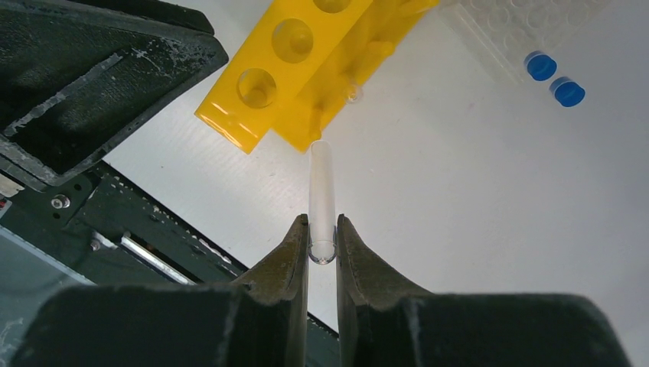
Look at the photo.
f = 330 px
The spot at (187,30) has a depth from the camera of 12.6 cm.
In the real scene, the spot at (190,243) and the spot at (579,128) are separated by 37.1 cm, point to point.
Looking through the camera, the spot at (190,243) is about 32.1 cm away.
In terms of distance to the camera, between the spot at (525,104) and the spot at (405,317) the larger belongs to the spot at (525,104).
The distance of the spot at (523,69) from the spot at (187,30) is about 25.3 cm.
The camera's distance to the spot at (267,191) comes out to 30.3 cm.
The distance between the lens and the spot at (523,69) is 26.3 cm.
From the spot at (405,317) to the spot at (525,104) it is 30.0 cm.
